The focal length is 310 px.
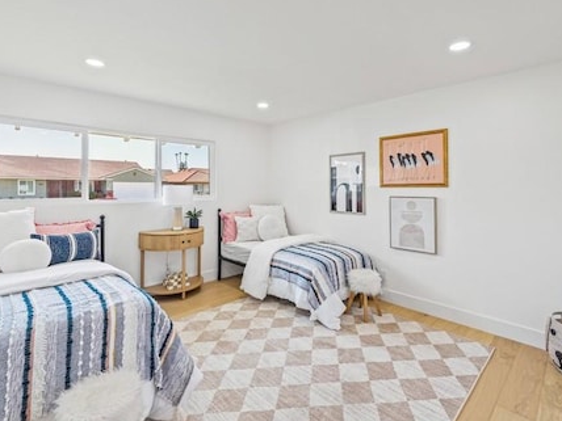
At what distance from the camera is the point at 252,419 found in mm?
1840

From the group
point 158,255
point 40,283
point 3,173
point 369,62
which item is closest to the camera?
point 40,283

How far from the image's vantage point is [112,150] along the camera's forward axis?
3.50 meters

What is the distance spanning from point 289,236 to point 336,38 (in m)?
2.64

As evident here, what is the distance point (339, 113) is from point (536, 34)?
2.17 m

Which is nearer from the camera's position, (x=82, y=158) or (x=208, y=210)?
(x=82, y=158)

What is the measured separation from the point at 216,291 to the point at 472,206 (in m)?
2.97

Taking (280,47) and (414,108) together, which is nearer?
(280,47)

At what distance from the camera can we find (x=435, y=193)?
3089 mm

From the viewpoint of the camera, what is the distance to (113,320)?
1.73 metres

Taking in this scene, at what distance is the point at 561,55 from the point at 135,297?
11.1ft

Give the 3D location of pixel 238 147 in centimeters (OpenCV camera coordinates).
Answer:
(-62, -95, 456)

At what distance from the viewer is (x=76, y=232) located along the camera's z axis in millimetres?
2852

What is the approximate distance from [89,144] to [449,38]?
3.49 metres

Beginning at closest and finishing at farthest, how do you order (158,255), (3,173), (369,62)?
(369,62) → (3,173) → (158,255)

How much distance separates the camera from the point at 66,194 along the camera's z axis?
3.21 m

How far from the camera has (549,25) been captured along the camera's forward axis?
1.80 meters

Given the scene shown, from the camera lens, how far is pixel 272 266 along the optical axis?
11.4ft

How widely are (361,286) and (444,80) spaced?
2.09 metres

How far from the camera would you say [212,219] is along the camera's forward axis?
4.32m

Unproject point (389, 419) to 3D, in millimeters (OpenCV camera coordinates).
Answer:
(614, 1164, 1833)

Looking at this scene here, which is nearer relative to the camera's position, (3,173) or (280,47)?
(280,47)

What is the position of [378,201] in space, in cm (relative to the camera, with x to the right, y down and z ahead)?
(113, -12, 356)
